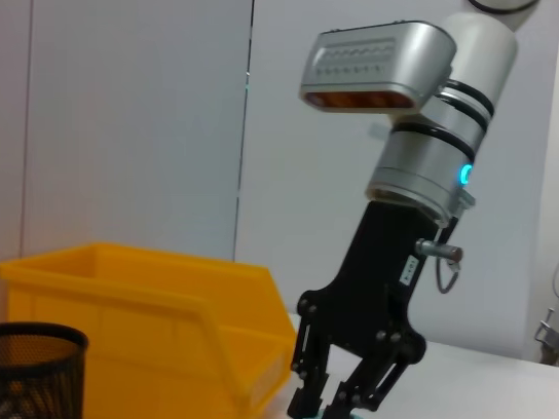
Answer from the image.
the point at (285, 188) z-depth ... 88.5 cm
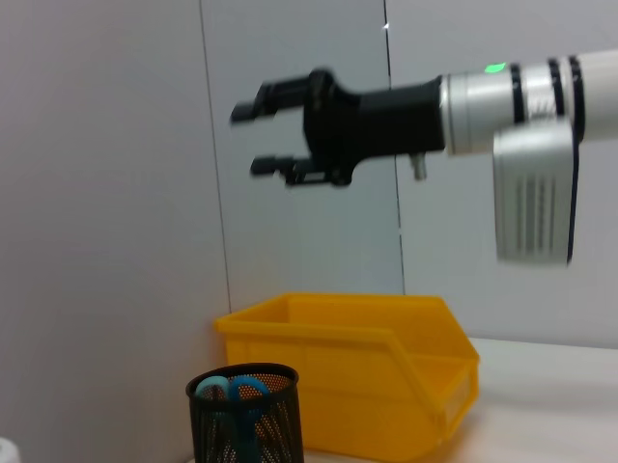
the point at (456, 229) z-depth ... 88.4 cm
